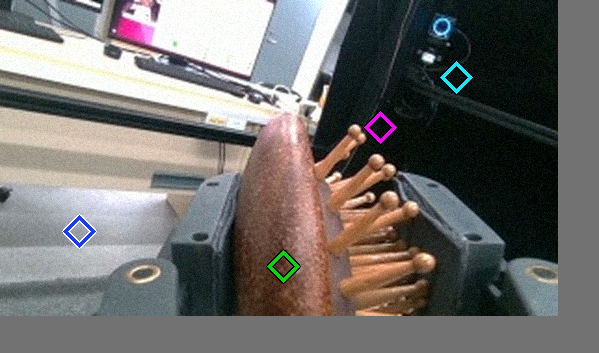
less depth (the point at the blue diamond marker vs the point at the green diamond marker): The point at the green diamond marker
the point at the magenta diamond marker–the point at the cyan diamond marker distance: 0.30 m
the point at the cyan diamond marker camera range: 1.36 m
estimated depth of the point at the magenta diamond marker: 1.49 m
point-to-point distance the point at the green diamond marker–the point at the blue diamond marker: 1.80 m
